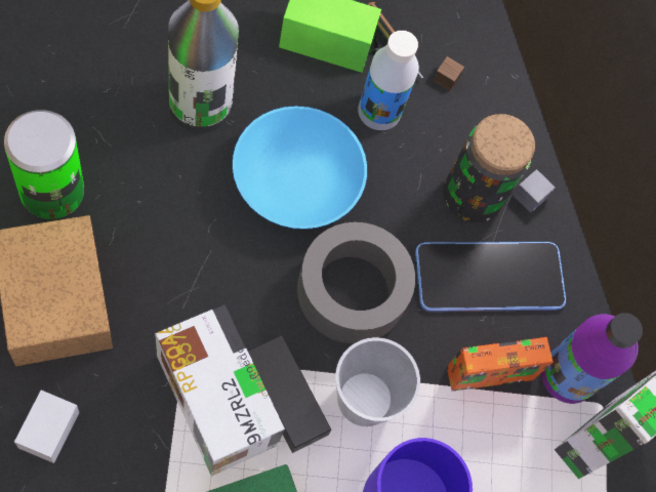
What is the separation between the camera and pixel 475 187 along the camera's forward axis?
1.146 m

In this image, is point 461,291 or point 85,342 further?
point 461,291

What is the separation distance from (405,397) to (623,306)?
774 mm

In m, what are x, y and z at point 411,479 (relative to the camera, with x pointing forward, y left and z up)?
(1.105, -0.082, -0.230)

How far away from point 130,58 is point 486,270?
0.455 metres

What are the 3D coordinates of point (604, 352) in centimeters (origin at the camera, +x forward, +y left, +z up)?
(104.0, -25.6, -9.8)

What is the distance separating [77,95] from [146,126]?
0.271 ft

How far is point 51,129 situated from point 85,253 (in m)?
0.124

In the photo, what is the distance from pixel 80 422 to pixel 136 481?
3.14 inches

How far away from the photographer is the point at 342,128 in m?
1.208

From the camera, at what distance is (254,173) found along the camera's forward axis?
47.32 inches

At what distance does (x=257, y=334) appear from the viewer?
1145mm

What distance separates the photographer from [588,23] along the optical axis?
5.565ft

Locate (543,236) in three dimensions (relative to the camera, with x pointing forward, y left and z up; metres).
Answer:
(1.228, -0.236, 0.011)

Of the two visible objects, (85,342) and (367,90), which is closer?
(85,342)

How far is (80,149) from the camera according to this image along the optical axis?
1.197m

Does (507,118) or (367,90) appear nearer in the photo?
(507,118)

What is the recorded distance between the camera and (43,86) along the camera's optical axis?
1.219 metres

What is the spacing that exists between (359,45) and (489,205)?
229 millimetres

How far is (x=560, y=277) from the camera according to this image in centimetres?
120.3

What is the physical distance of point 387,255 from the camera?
1.145 m
